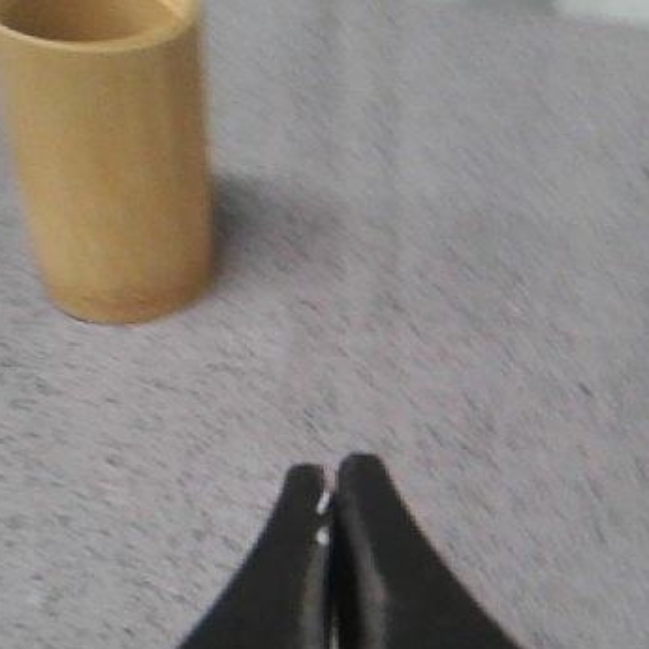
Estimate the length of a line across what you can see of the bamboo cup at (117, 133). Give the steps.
Physical size ≈ 7.2 cm
Edges: (7, 141), (204, 128)
Size in pixels = √((204 − 7)² + (141 − 128)²) = 197 px
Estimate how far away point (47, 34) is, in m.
0.370
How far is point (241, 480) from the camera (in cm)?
33.8
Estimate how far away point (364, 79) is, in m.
0.568
